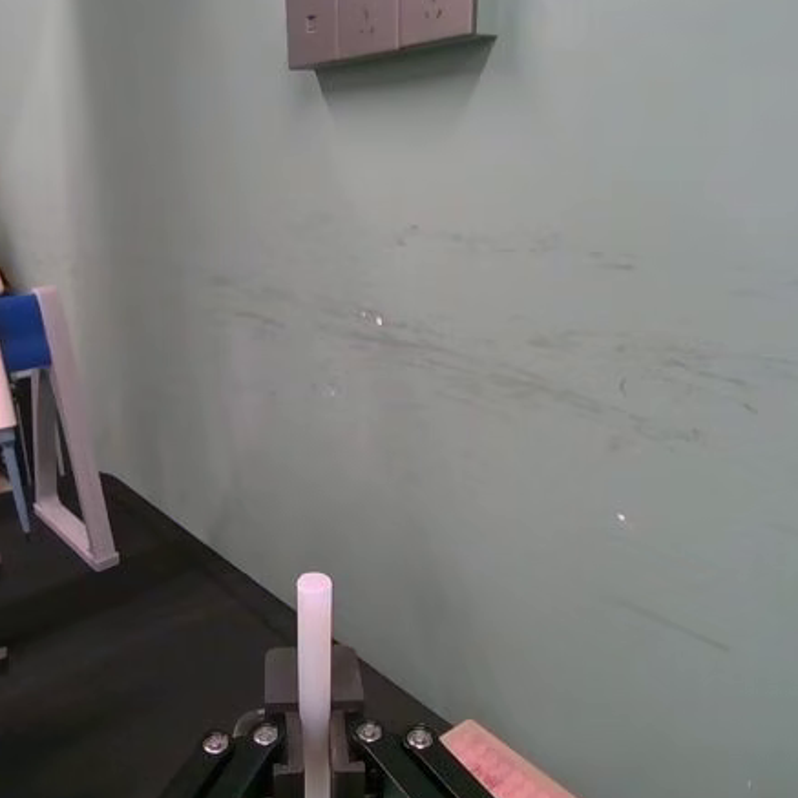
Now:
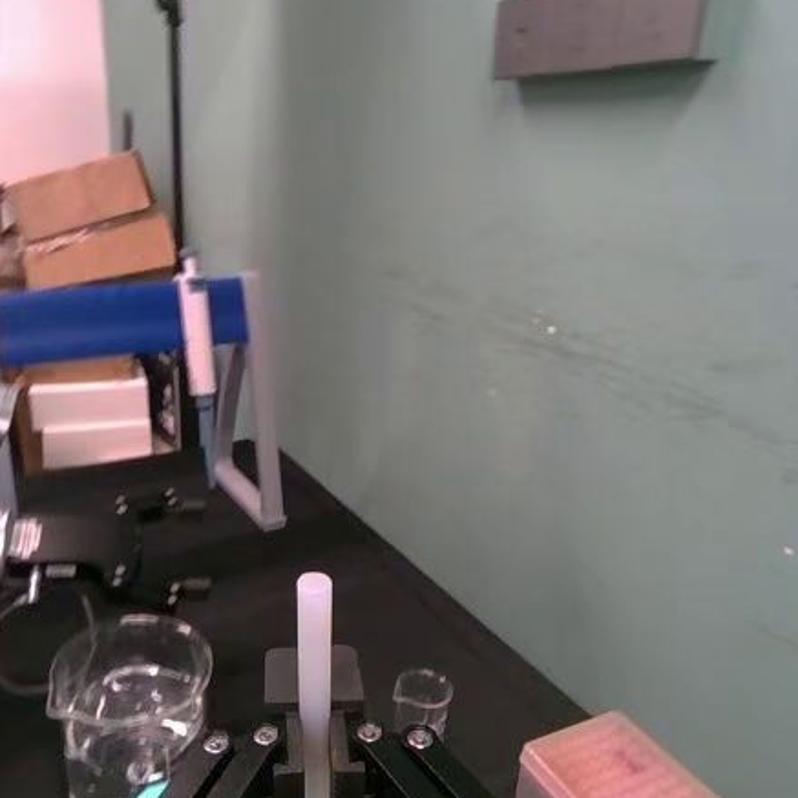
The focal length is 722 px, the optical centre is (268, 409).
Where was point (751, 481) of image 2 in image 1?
[580, 452]
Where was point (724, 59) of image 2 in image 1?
[503, 34]
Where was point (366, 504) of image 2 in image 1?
[223, 523]
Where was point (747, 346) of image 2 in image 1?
[560, 318]
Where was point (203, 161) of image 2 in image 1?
[18, 180]
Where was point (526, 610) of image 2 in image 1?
[390, 611]
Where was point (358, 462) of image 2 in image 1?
[210, 480]
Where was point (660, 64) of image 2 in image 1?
[445, 43]
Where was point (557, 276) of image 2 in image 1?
[377, 266]
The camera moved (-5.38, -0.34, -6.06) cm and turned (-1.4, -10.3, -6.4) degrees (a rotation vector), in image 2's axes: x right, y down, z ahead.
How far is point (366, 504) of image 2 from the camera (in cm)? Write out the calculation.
In image 1: (223, 523)
Lens distortion: small
Corrected for the turn = (223, 523) rotated by (1.4, 10.3, 6.4) degrees = (341, 507)
Disparity in x = 341 - 366 = -25 px
Pixels from centre = 341 - 268 = 73 px
Depth = (focal length × move right - pixels from centre × move ahead) / disparity = (722 × (-5.38) - 73 × (-6.06)) / (-25) = (-3884.36 - (-442.38)) / (-25) = -3441.98 / (-25) = 137.7 cm
